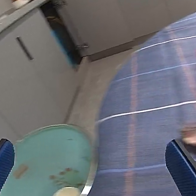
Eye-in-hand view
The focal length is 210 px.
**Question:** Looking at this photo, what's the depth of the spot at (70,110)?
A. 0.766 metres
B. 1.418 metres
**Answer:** B

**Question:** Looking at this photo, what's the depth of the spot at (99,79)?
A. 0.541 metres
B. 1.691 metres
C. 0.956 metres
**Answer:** B

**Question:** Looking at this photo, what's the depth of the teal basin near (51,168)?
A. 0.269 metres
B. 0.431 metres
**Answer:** B

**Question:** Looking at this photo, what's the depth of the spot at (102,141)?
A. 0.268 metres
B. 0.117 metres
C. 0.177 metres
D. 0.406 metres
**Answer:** A

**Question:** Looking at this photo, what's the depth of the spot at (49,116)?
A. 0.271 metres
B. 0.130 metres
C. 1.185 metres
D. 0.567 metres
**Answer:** C

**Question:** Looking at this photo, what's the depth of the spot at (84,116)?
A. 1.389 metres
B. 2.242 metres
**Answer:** A

